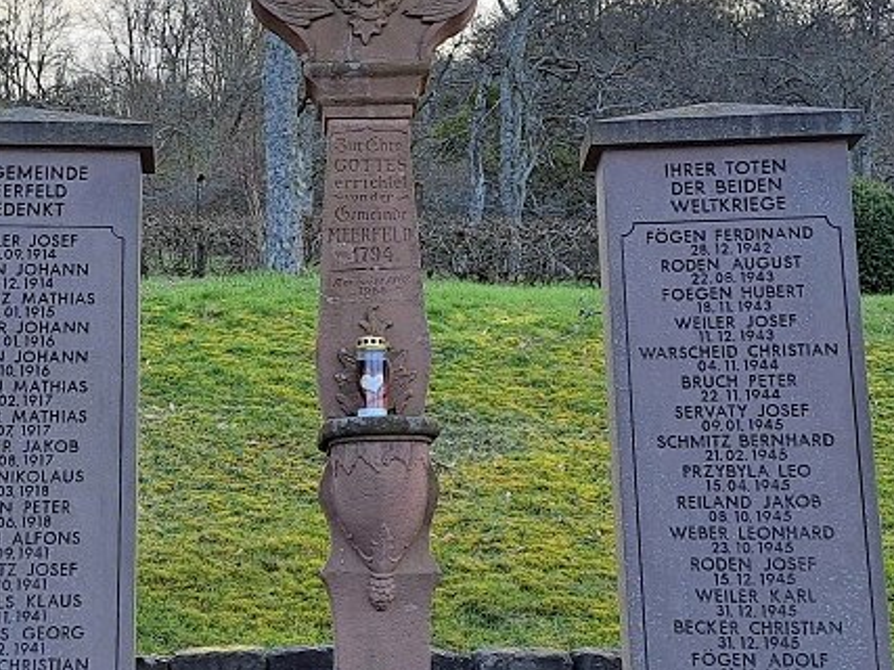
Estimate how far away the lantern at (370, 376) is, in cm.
579.7
